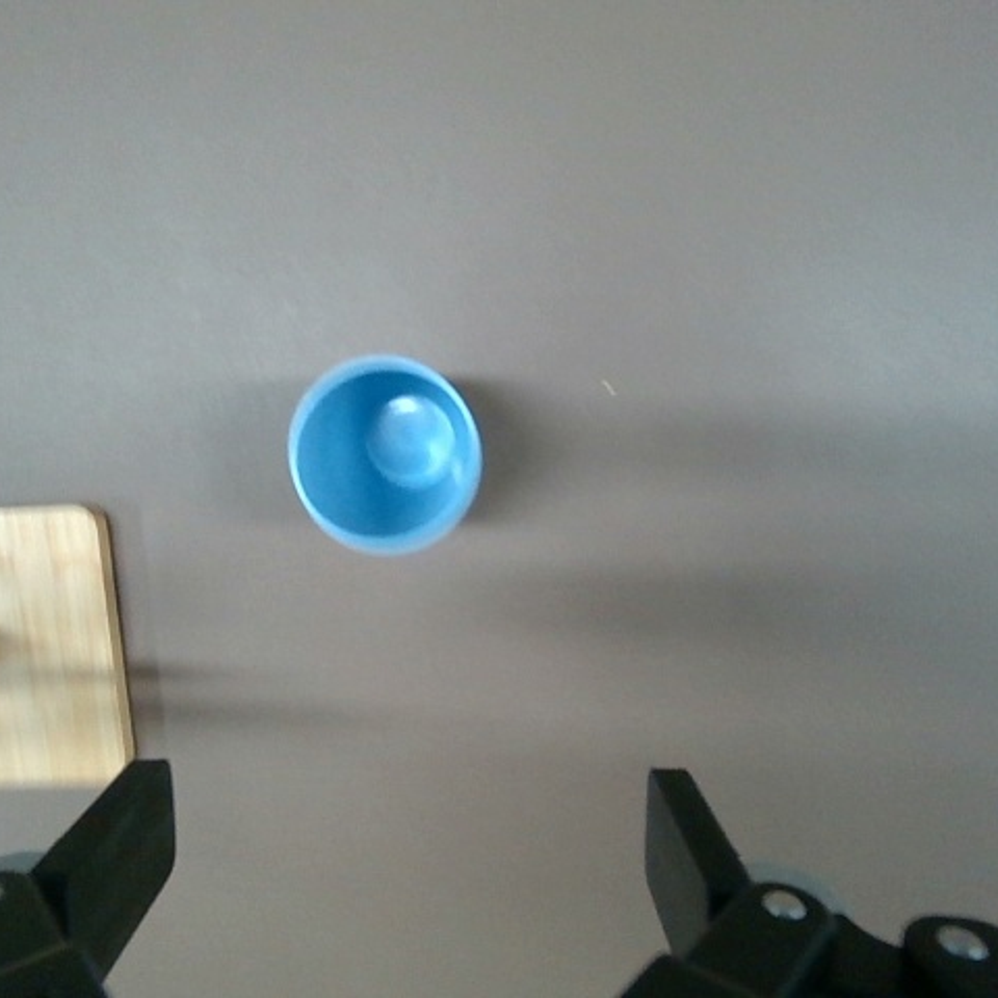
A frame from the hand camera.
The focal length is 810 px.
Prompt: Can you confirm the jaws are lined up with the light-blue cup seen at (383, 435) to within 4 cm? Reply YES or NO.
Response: NO

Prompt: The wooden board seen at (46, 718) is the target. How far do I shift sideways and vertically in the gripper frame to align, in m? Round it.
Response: You'd move 0.23 m left and 0.08 m down.

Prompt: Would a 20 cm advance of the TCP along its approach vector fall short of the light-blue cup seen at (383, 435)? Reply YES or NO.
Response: YES

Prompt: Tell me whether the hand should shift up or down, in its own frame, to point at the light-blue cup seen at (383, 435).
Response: You'd move up.

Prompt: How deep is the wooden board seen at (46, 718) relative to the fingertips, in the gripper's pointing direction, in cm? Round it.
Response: Roughly 28 cm ahead of the tips.

